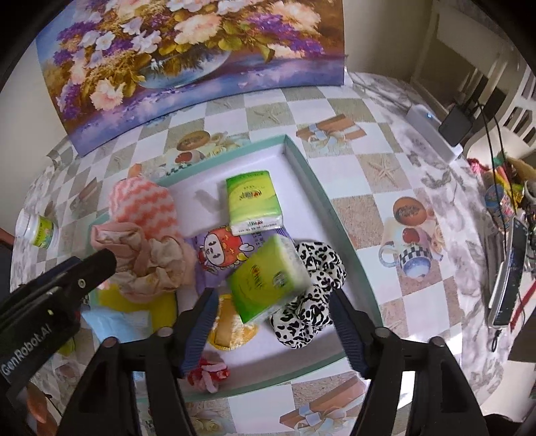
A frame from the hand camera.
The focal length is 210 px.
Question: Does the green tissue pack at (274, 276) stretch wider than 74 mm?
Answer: no

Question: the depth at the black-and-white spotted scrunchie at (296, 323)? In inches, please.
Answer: roughly 6.1 in

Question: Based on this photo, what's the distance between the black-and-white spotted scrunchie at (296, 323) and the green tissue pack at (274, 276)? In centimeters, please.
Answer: roughly 4.7 cm

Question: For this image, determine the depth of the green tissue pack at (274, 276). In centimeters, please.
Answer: roughly 14.6 cm

